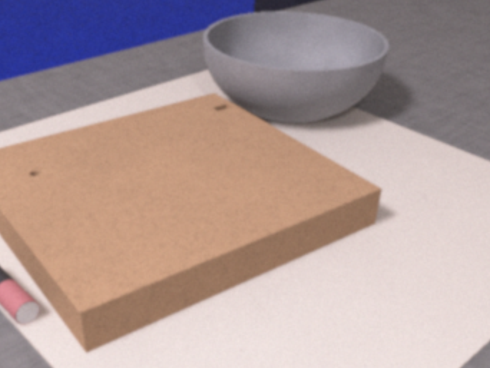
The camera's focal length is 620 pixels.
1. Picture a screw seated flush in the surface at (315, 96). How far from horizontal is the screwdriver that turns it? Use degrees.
18 deg
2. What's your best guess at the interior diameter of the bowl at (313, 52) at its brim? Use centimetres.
15cm
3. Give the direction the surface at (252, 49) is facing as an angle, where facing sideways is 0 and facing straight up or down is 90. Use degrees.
29 deg
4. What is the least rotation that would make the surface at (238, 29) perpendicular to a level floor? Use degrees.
6 deg
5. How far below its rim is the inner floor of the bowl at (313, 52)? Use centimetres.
6cm
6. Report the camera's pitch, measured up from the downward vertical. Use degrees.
60 deg
